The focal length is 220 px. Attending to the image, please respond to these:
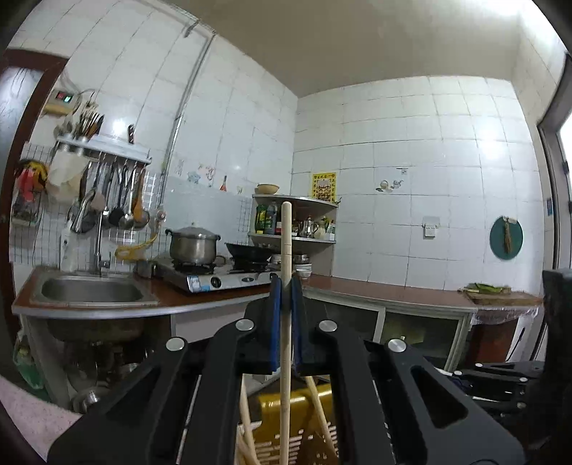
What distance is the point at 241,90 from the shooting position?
162.3 centimetres

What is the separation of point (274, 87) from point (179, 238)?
188.3 cm

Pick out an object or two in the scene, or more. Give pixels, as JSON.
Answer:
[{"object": "pale wooden chopstick", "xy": [286, 323]}, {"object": "yellow slotted utensil holder", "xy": [282, 406]}]

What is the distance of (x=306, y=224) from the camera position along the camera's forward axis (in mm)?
1809

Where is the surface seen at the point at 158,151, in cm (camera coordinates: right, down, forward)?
(-78.2, -49.4, 113.8)

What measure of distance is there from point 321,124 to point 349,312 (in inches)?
72.89

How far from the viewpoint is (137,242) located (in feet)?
3.462

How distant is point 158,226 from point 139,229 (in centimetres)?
12.2

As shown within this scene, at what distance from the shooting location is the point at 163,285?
93.8cm

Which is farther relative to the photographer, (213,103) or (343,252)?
(343,252)

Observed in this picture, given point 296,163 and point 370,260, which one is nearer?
point 370,260

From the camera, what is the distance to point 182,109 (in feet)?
3.927

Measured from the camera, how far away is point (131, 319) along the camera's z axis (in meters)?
0.633

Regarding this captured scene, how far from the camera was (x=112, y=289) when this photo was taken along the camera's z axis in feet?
2.285

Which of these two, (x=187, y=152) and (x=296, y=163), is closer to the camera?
(x=187, y=152)

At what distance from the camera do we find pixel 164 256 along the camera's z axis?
1209 millimetres

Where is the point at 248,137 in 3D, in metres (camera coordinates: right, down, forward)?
(-0.322, -0.806, 1.756)

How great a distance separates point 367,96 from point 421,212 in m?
1.280
